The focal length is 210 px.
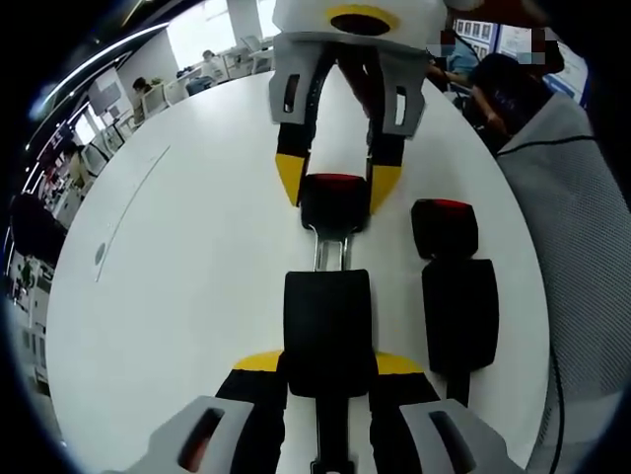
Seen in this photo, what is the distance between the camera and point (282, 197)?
19.0 cm

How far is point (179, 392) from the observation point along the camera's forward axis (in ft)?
0.368

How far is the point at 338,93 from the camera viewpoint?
1.011ft

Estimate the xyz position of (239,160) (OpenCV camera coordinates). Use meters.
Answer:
(-0.106, -0.114, 0.224)

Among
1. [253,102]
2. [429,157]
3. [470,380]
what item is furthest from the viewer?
[253,102]

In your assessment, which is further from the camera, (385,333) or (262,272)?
(262,272)

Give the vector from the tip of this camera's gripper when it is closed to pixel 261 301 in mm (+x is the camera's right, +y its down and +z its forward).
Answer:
(-50, -23, 31)

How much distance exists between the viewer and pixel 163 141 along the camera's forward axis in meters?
0.303

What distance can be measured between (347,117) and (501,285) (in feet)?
0.937

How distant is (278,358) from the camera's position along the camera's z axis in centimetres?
9.3

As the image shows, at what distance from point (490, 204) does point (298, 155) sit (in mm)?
208

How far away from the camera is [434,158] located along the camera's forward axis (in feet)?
0.688

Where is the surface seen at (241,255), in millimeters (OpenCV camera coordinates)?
(-70, 2, 165)

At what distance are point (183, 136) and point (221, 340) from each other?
1.260ft

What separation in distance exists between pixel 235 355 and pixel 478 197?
27.7cm

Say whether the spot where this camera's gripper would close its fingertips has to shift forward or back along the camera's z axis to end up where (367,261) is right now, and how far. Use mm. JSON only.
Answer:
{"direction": "forward", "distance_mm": 41}

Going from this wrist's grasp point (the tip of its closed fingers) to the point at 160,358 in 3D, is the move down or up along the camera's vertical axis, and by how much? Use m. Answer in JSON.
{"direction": "down", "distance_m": 0.035}

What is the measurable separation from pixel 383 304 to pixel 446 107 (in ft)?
1.357

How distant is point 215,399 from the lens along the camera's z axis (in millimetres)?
53

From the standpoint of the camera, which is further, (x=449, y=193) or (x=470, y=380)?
(x=449, y=193)

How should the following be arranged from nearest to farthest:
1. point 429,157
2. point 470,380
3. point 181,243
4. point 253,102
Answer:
point 470,380 < point 181,243 < point 429,157 < point 253,102

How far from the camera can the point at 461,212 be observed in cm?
13.5

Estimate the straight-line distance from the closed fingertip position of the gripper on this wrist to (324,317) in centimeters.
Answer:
2.4

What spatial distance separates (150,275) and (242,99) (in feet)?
1.311

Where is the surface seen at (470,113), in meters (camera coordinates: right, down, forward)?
(0.699, -0.673, 0.655)

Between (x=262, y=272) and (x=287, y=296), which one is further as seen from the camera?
(x=262, y=272)

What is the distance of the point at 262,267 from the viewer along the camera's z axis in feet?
0.521
